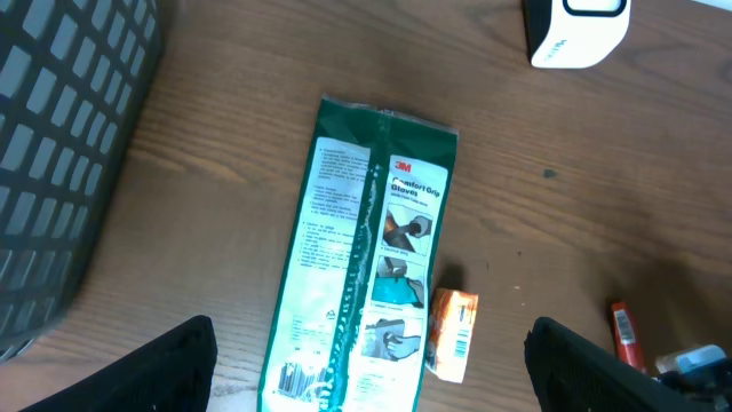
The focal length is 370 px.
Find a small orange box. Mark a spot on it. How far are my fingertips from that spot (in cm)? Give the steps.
Where the fingertips would meet: at (365, 338), depth ~ 9.5 cm
Small orange box: at (453, 303), depth ~ 32.2 cm
Forward = object depth - fingertip depth = 32.2 - 9.5 = 22.7 cm
Right of the fingertips ~ 7.4 cm
Down from the fingertips ~ 5.1 cm
Distance = sqrt(forward**2 + right**2 + down**2) = sqrt(22.7**2 + 7.4**2 + 5.1**2) = 24.4 cm
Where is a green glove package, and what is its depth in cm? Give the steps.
Pixel: (344, 358)
Opposite edges: (288, 254), (430, 279)
Size in the image = sqrt((430 - 288)**2 + (279 - 254)**2) = 144 px
Real size ~ 12.9 cm
Depth = focal length * real size / size in the image = 370 * 12.9 / 144 = 33.1 cm
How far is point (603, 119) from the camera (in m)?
0.432
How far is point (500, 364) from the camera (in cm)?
36.9
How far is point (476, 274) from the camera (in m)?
0.381
